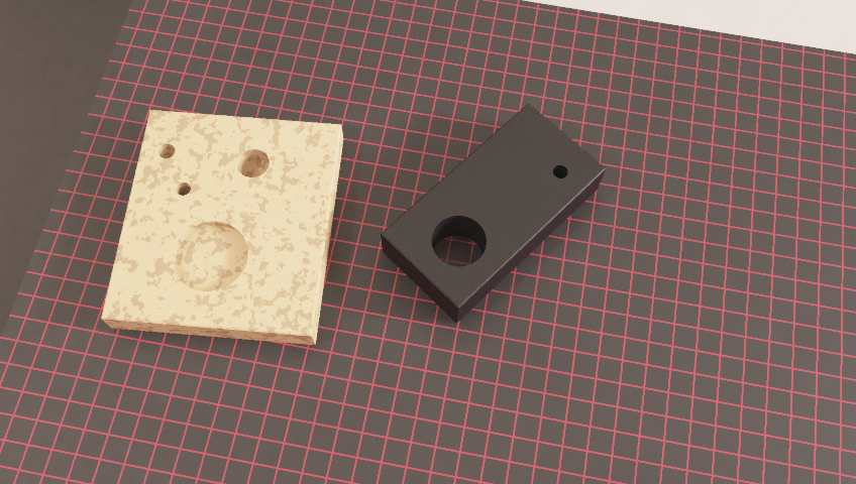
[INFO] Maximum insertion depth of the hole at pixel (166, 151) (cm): 0.5
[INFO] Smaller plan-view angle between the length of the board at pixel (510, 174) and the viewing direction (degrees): 44
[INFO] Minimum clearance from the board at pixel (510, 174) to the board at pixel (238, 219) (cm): 2.0
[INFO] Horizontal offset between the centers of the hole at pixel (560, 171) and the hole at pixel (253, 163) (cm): 11.1
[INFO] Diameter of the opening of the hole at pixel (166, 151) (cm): 0.6
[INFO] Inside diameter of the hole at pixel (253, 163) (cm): 1.2
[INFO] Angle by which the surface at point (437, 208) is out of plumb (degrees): 90
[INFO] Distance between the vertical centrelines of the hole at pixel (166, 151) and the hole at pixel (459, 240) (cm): 11.2
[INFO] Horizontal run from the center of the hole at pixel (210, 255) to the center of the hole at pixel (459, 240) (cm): 8.6
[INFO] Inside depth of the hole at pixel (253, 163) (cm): 0.8
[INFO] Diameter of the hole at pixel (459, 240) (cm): 1.9
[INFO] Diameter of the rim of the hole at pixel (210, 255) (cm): 2.6
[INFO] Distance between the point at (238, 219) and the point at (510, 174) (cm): 9.7
